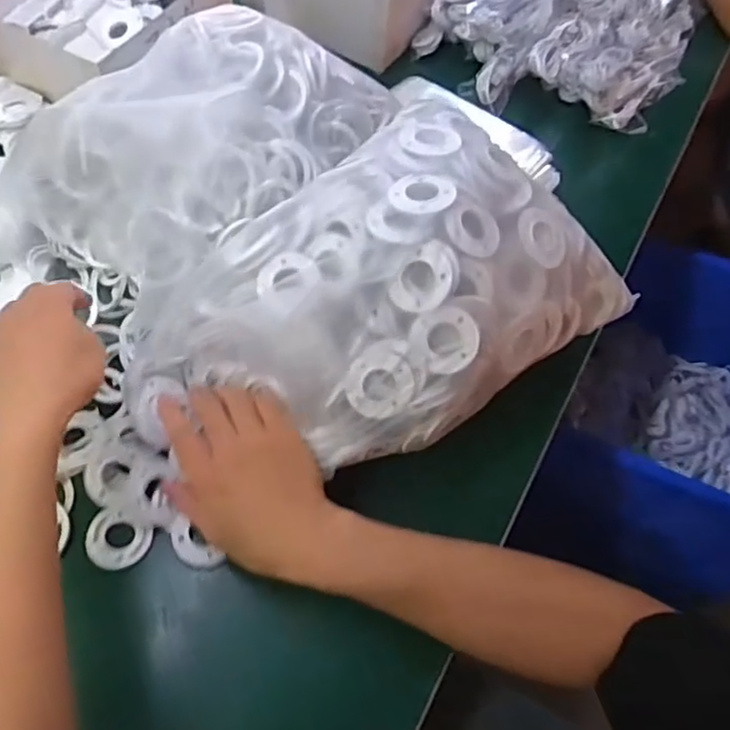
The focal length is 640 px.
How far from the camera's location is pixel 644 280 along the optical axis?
43.01 inches

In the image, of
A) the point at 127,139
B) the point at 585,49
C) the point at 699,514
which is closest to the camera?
the point at 127,139

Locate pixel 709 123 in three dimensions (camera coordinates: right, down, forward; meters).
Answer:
(0.526, -0.370, 1.005)

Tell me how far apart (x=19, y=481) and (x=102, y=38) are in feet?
1.64

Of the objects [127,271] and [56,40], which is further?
[56,40]

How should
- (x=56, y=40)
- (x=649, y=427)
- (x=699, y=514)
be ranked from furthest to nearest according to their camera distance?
(x=649, y=427) → (x=699, y=514) → (x=56, y=40)

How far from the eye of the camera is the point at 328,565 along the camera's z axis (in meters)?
0.39

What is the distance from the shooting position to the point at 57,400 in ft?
1.16

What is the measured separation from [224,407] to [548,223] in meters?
0.26

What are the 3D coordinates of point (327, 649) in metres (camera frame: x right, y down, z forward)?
(-0.028, 0.209, 0.467)

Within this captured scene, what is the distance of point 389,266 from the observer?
16.62 inches

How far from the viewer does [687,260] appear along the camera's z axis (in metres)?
1.03

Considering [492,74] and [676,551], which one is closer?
[492,74]

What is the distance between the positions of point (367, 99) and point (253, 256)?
22.8 cm

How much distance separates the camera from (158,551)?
1.471 feet

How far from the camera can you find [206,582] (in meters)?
0.46

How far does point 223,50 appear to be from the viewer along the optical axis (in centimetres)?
54.3

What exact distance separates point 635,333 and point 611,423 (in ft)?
0.65

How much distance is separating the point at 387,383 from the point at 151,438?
176 millimetres

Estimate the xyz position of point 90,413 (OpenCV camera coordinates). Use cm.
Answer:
(-21.0, 3.7, 47.9)

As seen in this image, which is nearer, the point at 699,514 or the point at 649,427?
the point at 699,514

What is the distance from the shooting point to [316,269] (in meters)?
0.43

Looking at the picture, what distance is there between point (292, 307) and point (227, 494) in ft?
0.43
